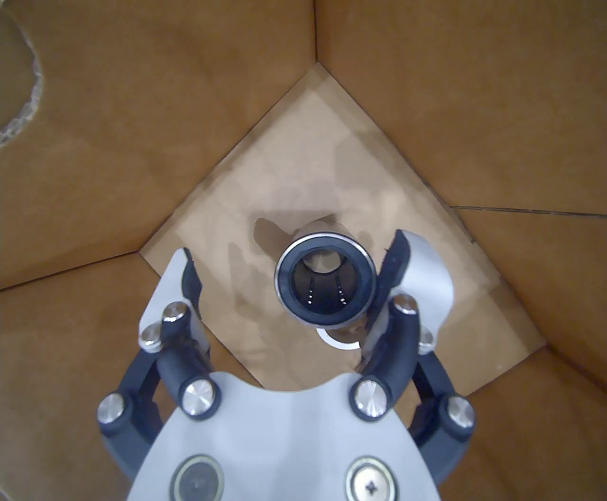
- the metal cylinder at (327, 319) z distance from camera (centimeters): 11.1
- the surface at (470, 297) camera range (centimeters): 17.0
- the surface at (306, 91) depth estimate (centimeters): 16.1
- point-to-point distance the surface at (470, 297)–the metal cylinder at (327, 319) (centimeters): 13.7
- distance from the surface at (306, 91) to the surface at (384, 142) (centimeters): 6.8
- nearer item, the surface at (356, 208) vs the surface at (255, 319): surface at (356, 208)
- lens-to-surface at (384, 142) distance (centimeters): 16.0
